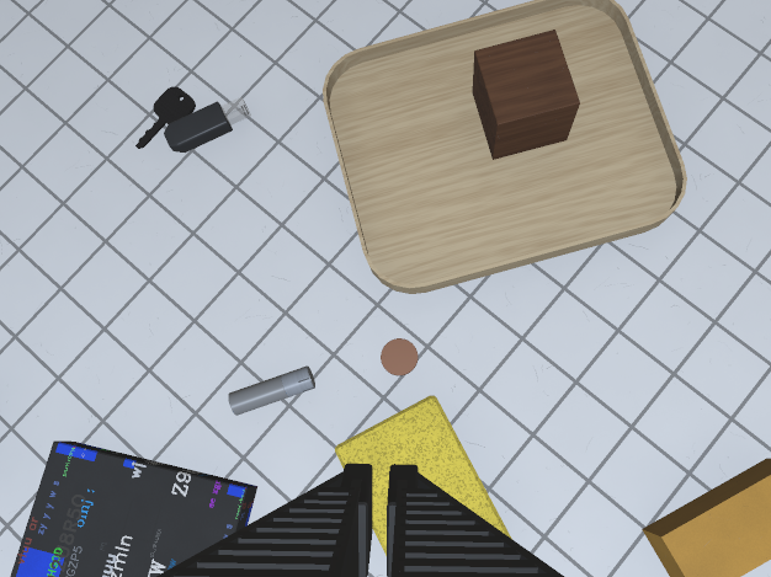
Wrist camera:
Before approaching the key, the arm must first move 156 mm left and 100 mm up.
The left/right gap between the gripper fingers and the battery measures 76 mm left.
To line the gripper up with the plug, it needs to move 127 mm left.
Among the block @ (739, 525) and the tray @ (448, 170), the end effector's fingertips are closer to the block.
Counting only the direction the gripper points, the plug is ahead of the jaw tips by 302 mm.
